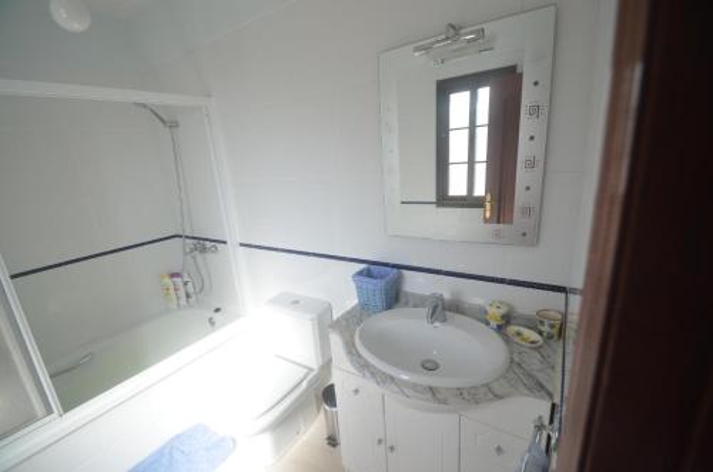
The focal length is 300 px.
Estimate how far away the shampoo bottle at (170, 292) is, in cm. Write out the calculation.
Opposite edges: (164, 273), (173, 308)
Actual span ~ 28.0 cm
Span in the image = sqrt((173 - 164)**2 + (308 - 273)**2) = 36 px
Distance = focal length * actual span / span in the image = 300 * 28.0 / 36 = 233.3 cm
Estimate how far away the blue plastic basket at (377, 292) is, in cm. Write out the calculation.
Opposite edges: (352, 278), (402, 278)
Actual span ~ 23.0 cm
Span in the image = 402 - 352 = 50 px
Distance = focal length * actual span / span in the image = 300 * 23.0 / 50 = 138.0 cm
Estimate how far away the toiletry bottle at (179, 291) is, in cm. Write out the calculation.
Opposite edges: (175, 271), (181, 306)
Actual span ~ 27.6 cm
Span in the image = sqrt((181 - 175)**2 + (306 - 271)**2) = 36 px
Distance = focal length * actual span / span in the image = 300 * 27.6 / 36 = 230.0 cm
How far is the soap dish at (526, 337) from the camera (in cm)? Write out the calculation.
Opposite edges: (504, 328), (543, 343)
Actual span ~ 15.1 cm
Span in the image = sqrt((543 - 504)**2 + (343 - 328)**2) = 42 px
Distance = focal length * actual span / span in the image = 300 * 15.1 / 42 = 107.9 cm
